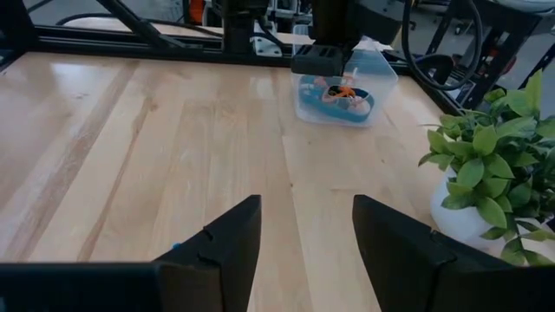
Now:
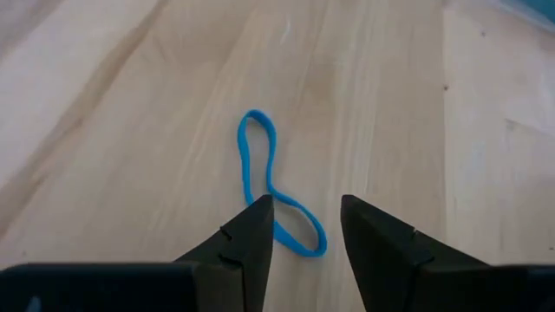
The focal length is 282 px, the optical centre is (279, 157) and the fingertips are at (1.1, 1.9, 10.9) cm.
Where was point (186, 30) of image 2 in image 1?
[128, 211]
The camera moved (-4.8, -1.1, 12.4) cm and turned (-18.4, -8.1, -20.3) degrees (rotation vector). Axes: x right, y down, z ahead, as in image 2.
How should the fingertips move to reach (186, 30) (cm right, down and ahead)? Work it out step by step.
Same point in image 1: (128, 211)
Lens distortion: small
With the camera's turn undone = (128, 211) rotated by (18.4, 8.1, 20.3) degrees = (180, 74)
Disparity in y = 74 − 30 = 44 px
Pixels from centre = 74 − 157 = -83 px
Depth = (focal length × move down − pixels from centre × move ahead) / disparity = (282 × (-1.1) − (-83) × 12.4) / 44 = (-310.2 − (-1029.2)) / 44 = 719 / 44 = 16.3 cm
Right of the camera = (x − centre x) × depth / focal length = (186 − 279) × 16.3 / 282 = -5.4 cm
Down from the camera = (y − centre y) × depth / focal length = (30 − 157) × 16.3 / 282 = -7.3 cm
From the fingertips = (right, down, depth) − fingertips = (-5.4, -7.3, 16.3) − (1.1, 1.9, 10.9) = (-6.5, -9.2, 5.4) cm
Is that point where the fingertips would close? no
